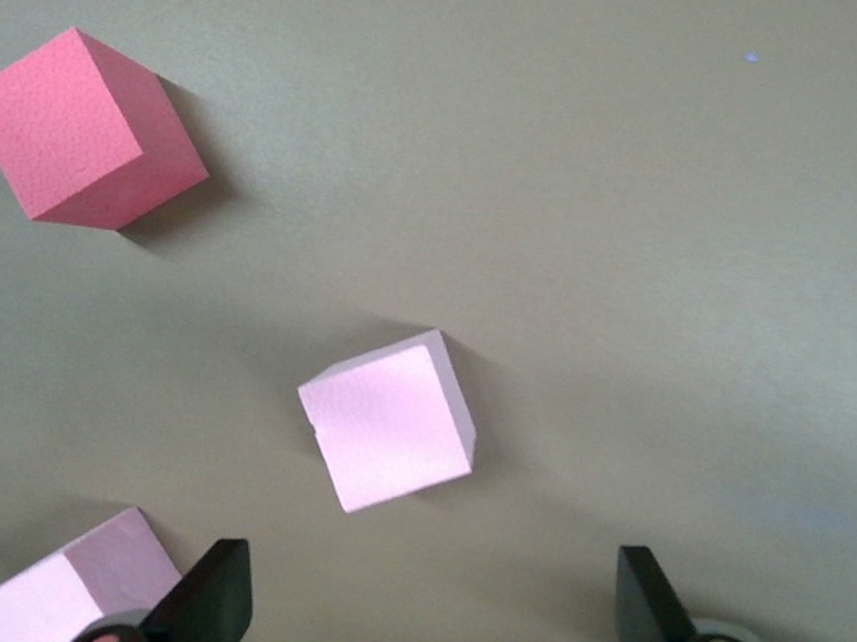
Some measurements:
Question: How far in front of the end effector tip, along its axis, is the pink block near (116,568)?
(A) 140 mm (B) 550 mm (C) 278 mm (D) 1090 mm
Answer: A

Question: How far is the matte pink foam cube near (79,126) from the end of the gripper fingers?
(A) 50 mm (B) 243 mm (C) 144 mm (D) 85 mm
Answer: B

Question: What is the lateral distance, with direction, from the gripper tips to the pink block near (116,568)?
(A) 169 mm left (B) 169 mm right
Answer: A

